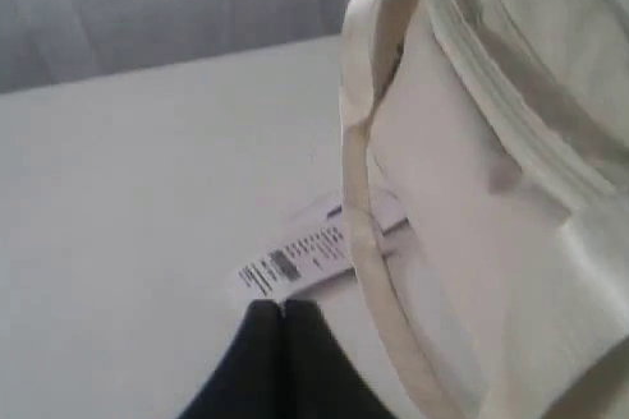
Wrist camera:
Along the tool axis, the white barcode label near column 310, row 247 sits beyond the tool tip by 25.0 centimeters.
The horizontal and vertical correction to target the duffel bag near column 533, row 143 is 8.7 centimeters to the right and 0.7 centimeters up.
The left/right displacement of the white barcode label near column 310, row 247 relative to the tool tip is 2.1 centimeters to the right.
